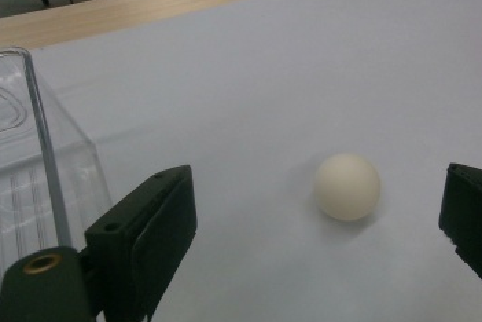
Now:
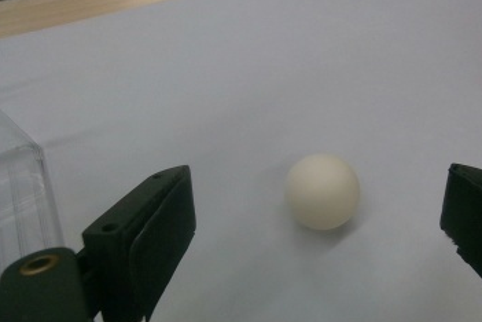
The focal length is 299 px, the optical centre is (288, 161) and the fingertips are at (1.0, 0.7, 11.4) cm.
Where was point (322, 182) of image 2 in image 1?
[346, 179]
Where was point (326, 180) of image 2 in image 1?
[349, 178]
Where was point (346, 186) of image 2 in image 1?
[367, 183]
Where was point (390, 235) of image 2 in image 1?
[405, 230]
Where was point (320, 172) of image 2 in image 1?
[344, 170]
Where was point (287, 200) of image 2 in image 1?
[314, 195]
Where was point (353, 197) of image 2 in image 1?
[374, 193]
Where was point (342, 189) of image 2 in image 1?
[364, 186]
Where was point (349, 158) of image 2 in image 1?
[370, 158]
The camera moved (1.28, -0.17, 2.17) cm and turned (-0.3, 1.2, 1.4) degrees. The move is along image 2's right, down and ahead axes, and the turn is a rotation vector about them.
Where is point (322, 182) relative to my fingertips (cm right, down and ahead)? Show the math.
Same point in image 1: (346, 179)
Lens distortion: small
Without the rotation = (346, 179) rotated by (0.3, -1.2, -1.4) degrees = (340, 176)
Parallax in x = 340 − 322 = 18 px
Pixels from centre = 340 − 288 = 52 px
Depth = (focal length × move right − pixels from centre × move ahead) ÷ parallax = (299 × 1.28 − 52 × 2.17) ÷ 18 = (382.72 − 112.84) ÷ 18 = 269.88 ÷ 18 = 15.0 cm
Right of the camera = (x − centre x) × depth ÷ focal length = (322 − 288) × 15.0 ÷ 299 = 1.7 cm
Down from the camera = (y − centre y) × depth ÷ focal length = (182 − 161) × 15.0 ÷ 299 = 1.1 cm
Offset = (right, down, depth) − fingertips = (1.7, 1.1, 15.0) − (1.0, 0.7, 11.4) = (0.7, 0.4, 3.6) cm
Between the fingers? no
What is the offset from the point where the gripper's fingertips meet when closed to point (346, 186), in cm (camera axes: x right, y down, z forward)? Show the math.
Same point in image 1: (367, 183)
Lens distortion: small
Without the rotation = (367, 183) rotated by (0.3, -1.2, -1.4) degrees = (361, 179)
Parallax in x = 361 − 346 = 15 px
Pixels from centre = 361 − 288 = 73 px
Depth = (focal length × move right − pixels from centre × move ahead) ÷ parallax = (299 × 1.28 − 73 × 2.17) ÷ 15 = (382.72 − 158.41) ÷ 15 = 224.31 ÷ 15 = 15.0 cm
Right of the camera = (x − centre x) × depth ÷ focal length = (346 − 288) × 15.0 ÷ 299 = 2.9 cm
Down from the camera = (y − centre y) × depth ÷ focal length = (186 − 161) × 15.0 ÷ 299 = 1.3 cm
Offset = (right, down, depth) − fingertips = (2.9, 1.3, 15.0) − (1.0, 0.7, 11.4) = (1.9, 0.6, 3.6) cm
Between the fingers? no
